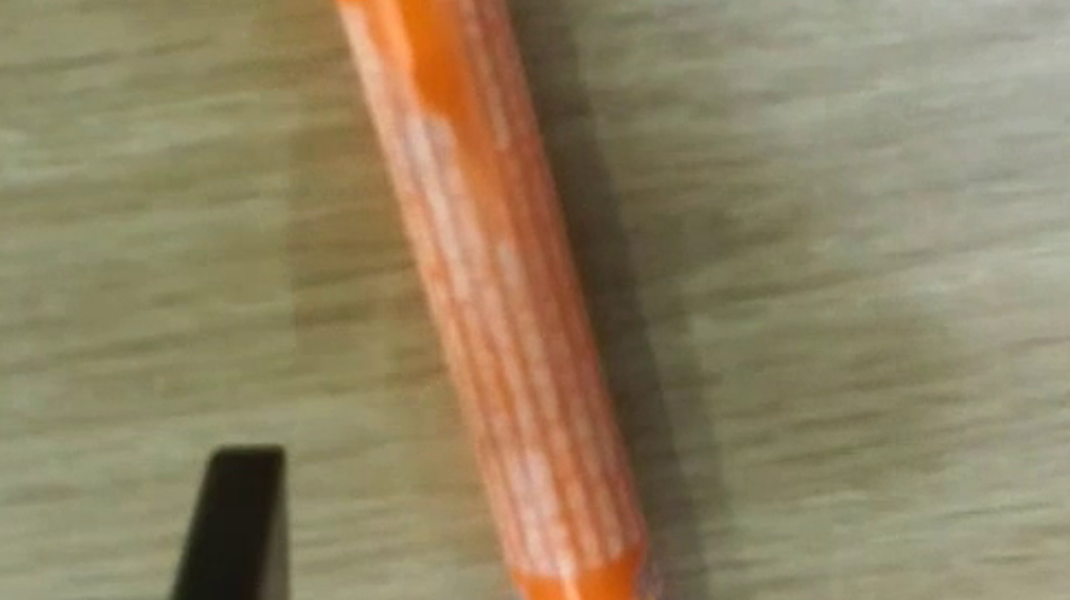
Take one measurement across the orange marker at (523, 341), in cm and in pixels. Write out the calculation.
Actual size ≈ 1.5 cm
Edges: (446, 364), (590, 323)
Size in the image = √((590 - 446)² + (364 - 323)²) = 150 px
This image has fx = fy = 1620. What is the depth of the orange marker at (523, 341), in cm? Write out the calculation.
Depth = focal length · actual size / size in the image = 1620 · 1.5 / 150 = 16.2 cm
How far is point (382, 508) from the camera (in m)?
0.18
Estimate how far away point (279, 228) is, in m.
0.17
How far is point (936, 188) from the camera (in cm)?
17.8
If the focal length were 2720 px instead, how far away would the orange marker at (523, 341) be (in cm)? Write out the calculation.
Depth = focal length · actual size / size in the image = 2720 · 1.5 / 150 = 27.2 cm
